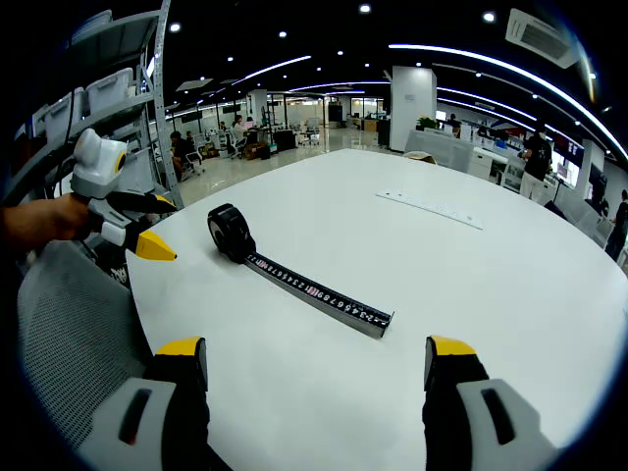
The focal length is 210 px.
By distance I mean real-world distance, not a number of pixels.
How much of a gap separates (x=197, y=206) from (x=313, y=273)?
453mm

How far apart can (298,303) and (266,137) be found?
5.319 m

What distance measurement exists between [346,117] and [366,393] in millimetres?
7055

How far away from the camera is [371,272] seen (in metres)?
0.297

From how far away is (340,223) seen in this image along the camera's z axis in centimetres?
41.7

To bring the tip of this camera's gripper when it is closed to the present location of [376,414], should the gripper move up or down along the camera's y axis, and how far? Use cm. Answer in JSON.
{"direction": "down", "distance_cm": 9.5}

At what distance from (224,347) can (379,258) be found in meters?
0.258

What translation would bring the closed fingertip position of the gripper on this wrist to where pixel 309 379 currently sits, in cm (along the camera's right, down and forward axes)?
(-1.2, 7.2, 4.8)

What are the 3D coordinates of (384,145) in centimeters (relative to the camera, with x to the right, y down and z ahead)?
(180.1, -265.5, 499.4)

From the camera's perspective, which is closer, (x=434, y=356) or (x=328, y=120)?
(x=434, y=356)

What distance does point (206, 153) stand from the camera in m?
4.973

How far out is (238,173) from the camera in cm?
361.7

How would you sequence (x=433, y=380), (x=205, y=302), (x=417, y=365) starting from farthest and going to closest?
(x=205, y=302) > (x=417, y=365) > (x=433, y=380)

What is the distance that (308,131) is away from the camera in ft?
17.459

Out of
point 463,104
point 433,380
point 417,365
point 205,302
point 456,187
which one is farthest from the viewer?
point 463,104

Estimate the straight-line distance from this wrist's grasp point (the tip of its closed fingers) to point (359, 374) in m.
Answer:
0.093

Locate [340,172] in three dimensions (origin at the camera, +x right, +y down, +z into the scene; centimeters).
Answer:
(8.4, -25.8, 71.8)

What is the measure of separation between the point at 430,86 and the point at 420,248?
18.572 feet

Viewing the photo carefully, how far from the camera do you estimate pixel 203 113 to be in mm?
4842

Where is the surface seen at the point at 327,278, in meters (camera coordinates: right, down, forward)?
(0.013, 0.049, 0.292)

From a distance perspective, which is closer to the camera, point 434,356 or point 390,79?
point 434,356

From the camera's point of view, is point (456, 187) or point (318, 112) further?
point (318, 112)

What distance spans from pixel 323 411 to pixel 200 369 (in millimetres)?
131

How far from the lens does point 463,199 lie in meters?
0.523

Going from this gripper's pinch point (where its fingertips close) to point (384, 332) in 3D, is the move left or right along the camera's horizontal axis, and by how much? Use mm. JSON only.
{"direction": "right", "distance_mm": 69}

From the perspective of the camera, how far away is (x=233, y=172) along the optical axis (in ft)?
12.220

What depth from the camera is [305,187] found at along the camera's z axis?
591 millimetres
